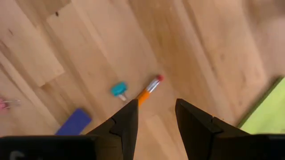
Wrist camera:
Input: up or down, tool frame, gripper line to the purple block @ 73,122, how far
Output: 41mm down
Input: Left or right: where is the purple block @ 73,122 relative to the jaws?
Output: left
Input: What is the projected distance from the fingertips to the purple block @ 73,122 along the approach direction?
Output: roughly 33mm
Input: how far sideways is the orange pencil @ 151,86 from the tool tip
Output: 4mm to the left
Input: tcp to the orange pencil @ 151,86 along the approach axis, how far
Output: roughly 42mm
